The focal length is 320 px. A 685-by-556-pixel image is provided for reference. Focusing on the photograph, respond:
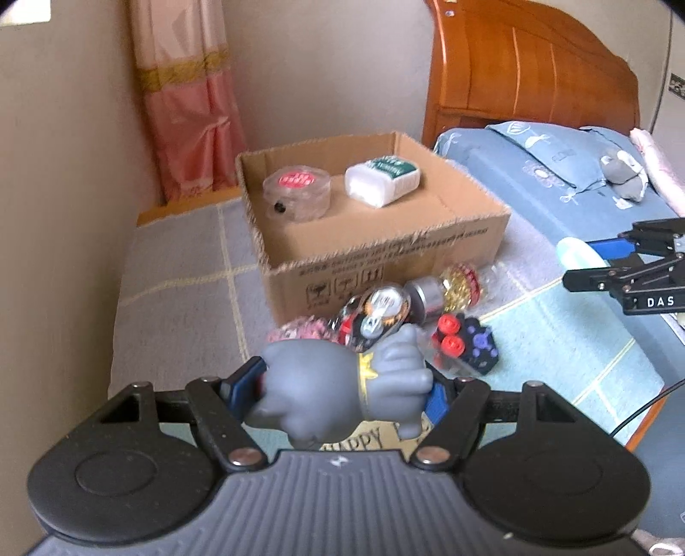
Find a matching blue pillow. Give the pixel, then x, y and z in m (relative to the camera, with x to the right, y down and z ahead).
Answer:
[552,145], at (0.703, -0.467, 0.803)

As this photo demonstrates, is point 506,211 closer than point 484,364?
No

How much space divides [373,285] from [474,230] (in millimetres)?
111

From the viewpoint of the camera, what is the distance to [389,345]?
0.12m

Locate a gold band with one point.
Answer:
(183, 72)

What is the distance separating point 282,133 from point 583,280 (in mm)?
1064

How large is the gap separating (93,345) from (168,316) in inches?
5.49

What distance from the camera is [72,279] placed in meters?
0.28

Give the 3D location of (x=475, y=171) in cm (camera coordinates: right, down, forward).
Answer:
(41.1, -35.2, 86.1)

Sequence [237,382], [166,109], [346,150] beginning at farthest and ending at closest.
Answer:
[166,109] → [346,150] → [237,382]

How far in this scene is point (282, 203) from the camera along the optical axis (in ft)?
1.15

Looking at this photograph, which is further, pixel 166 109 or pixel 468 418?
pixel 166 109

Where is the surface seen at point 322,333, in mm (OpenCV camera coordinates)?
(-14, 39, 264)

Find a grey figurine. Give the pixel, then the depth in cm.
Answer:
(342,393), 11.3 cm

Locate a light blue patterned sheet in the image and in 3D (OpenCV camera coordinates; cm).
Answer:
(552, 188), at (61.1, -28.3, 73.4)

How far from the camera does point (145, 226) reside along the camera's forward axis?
391 mm

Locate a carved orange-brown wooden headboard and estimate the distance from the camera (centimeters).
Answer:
(531, 72), 88.5 centimeters

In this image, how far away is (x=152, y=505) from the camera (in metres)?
0.04

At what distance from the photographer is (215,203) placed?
42.5cm

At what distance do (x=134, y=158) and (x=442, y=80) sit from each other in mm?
940

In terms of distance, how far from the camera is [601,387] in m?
0.23

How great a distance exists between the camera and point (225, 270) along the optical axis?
0.33 metres
